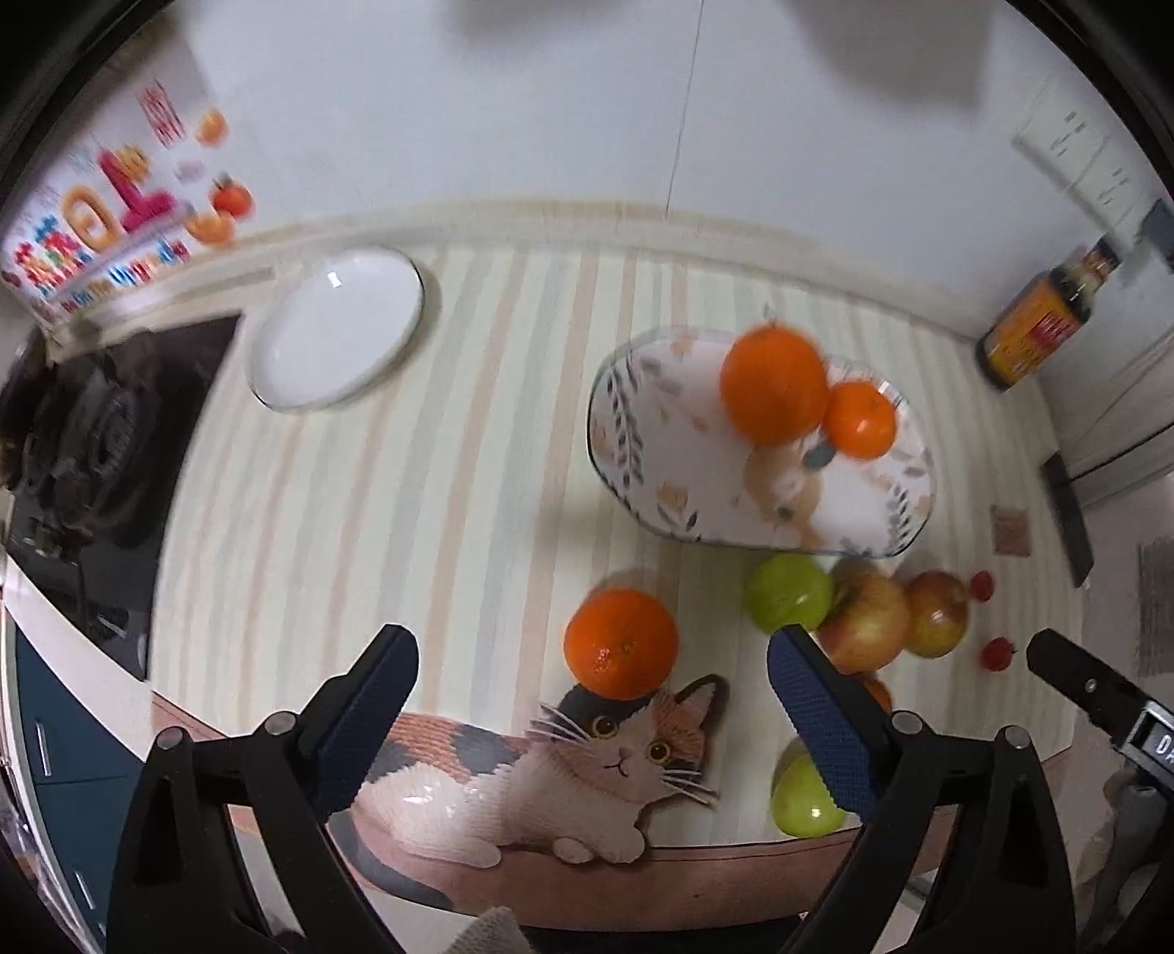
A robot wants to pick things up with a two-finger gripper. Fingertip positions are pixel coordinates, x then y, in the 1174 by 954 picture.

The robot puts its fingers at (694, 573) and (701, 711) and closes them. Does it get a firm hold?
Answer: No

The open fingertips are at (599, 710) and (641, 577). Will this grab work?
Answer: Yes

